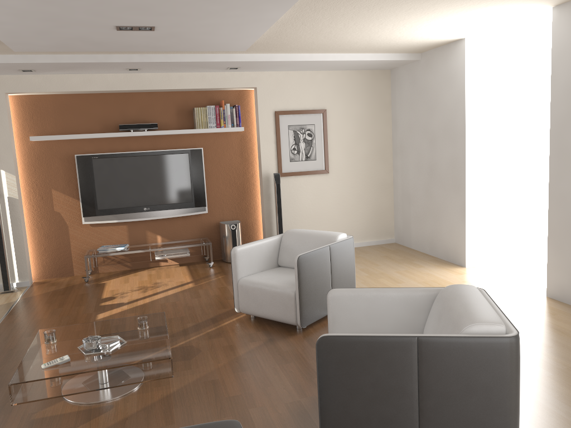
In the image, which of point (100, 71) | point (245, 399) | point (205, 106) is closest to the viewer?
point (245, 399)

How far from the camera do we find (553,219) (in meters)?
4.48

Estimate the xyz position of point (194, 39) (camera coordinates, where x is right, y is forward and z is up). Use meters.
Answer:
(-0.81, 4.41, 1.55)

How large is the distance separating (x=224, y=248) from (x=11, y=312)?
8.59 feet

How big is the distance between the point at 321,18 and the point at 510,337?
3.10 metres

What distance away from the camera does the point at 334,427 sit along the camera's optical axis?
2.35m

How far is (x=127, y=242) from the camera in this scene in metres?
6.56

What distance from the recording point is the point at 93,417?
9.67 ft

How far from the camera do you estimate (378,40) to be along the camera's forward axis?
17.5 ft

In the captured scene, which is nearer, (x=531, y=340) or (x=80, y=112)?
(x=531, y=340)

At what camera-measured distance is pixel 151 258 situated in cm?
635

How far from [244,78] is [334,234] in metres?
2.94

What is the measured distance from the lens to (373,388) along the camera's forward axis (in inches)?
90.1

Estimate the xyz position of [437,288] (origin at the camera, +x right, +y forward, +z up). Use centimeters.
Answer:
(89, 290, -44)

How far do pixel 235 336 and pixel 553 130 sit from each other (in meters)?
3.31

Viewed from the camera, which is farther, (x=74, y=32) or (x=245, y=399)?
(x=74, y=32)

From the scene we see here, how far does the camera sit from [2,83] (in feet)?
18.7

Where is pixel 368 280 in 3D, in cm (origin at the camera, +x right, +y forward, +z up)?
(92, 548, -74)

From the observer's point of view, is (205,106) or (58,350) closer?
(58,350)

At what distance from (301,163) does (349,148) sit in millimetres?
745

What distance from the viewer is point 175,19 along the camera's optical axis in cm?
368

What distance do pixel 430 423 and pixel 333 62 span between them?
15.6 ft

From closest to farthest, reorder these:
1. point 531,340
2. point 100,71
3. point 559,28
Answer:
point 531,340 < point 559,28 < point 100,71
